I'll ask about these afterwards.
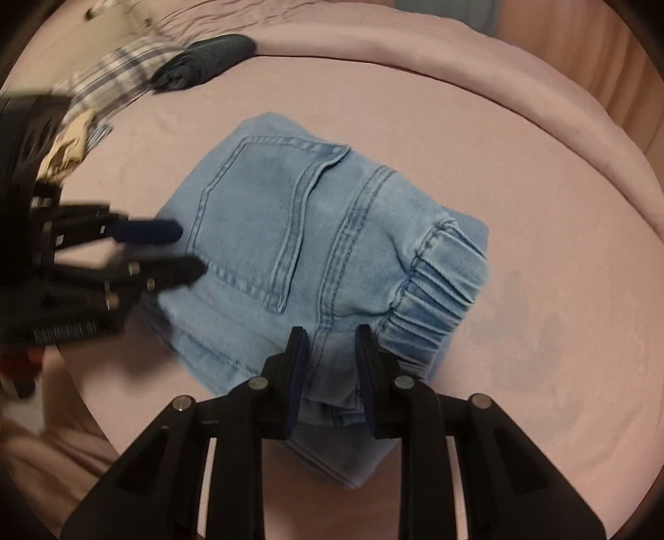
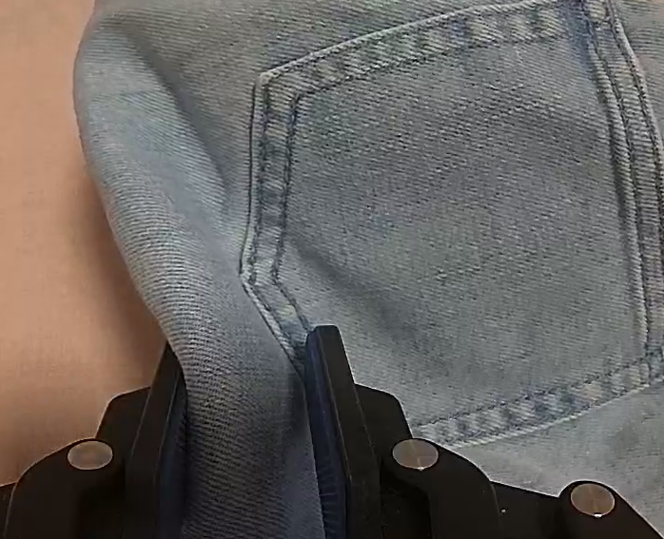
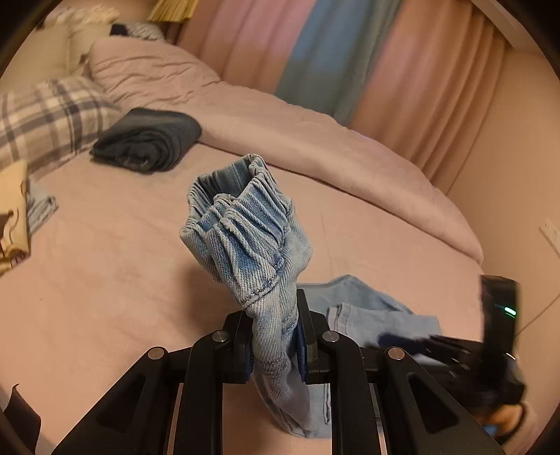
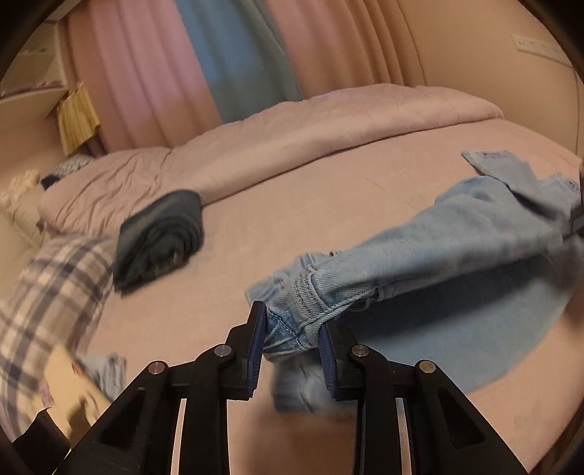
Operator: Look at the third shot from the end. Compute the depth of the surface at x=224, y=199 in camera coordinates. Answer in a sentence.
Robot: The surface at x=224, y=199 sits about 14.8 cm away.
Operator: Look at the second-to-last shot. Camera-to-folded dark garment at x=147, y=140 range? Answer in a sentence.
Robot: The folded dark garment at x=147, y=140 sits about 31.3 cm away.
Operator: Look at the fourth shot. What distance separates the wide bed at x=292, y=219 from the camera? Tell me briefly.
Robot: About 36.5 cm.
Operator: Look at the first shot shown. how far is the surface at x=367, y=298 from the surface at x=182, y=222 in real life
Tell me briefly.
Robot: Estimated: 15.5 cm.
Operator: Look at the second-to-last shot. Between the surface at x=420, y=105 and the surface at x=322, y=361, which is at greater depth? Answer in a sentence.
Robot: The surface at x=420, y=105, it's more distant.
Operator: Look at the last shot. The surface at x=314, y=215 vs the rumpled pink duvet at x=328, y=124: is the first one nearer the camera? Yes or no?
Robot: Yes
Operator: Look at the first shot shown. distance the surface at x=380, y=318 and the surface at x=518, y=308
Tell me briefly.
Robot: About 12.6 cm, straight-line.
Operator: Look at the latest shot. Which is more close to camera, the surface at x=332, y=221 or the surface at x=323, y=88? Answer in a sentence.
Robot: The nearer one is the surface at x=332, y=221.
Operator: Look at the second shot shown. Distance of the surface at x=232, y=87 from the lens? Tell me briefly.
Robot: About 14.0 cm from the camera.
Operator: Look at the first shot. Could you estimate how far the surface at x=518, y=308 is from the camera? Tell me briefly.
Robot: Looks like 15.8 cm.
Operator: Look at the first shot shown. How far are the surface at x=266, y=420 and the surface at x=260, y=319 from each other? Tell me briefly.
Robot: Roughly 8.1 cm in a straight line.
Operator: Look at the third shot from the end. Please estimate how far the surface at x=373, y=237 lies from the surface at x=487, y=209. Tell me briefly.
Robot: Roughly 3.1 cm in a straight line.
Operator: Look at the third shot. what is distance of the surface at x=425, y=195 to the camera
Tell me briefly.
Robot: 66.0 cm.
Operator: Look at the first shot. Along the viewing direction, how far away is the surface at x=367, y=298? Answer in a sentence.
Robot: Its depth is about 11.8 cm.
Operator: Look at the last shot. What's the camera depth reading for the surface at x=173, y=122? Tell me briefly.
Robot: 101.8 cm or so.
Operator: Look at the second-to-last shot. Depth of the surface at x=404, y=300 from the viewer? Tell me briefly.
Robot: Depth: 32.2 cm.
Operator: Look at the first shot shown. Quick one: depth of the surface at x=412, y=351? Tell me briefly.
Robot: About 11.5 cm from the camera.
